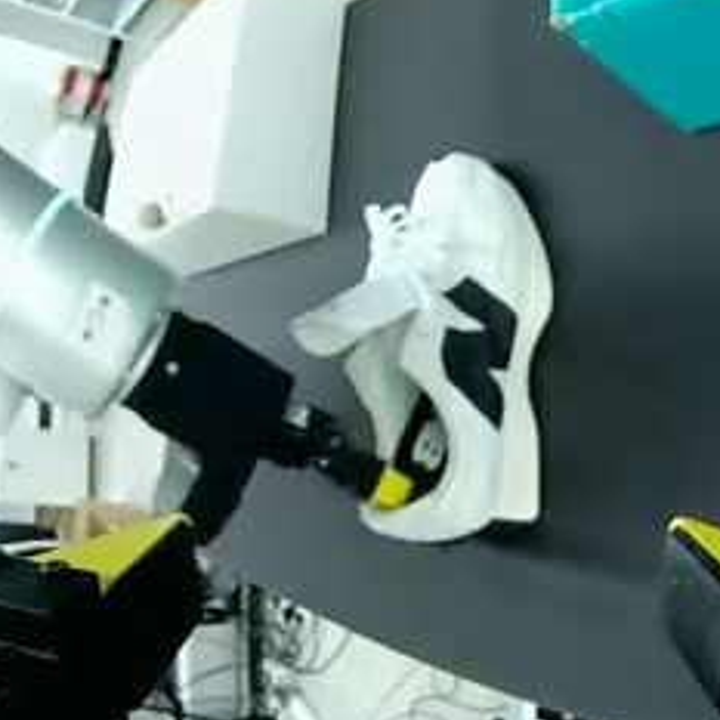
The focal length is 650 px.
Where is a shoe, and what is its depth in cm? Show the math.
Position in the image: (446, 313)
Endpoints: (388, 207), (504, 520)
Apparent span = sqrt((504 - 388)^2 + (520 - 207)^2) = 334 px
Actual span: about 24.6 cm
Distance = focal length * actual span / apparent span = 650 * 24.6 / 334 = 47.9 cm
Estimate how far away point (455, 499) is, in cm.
41.5
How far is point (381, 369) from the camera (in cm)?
45.6
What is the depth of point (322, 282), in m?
0.689
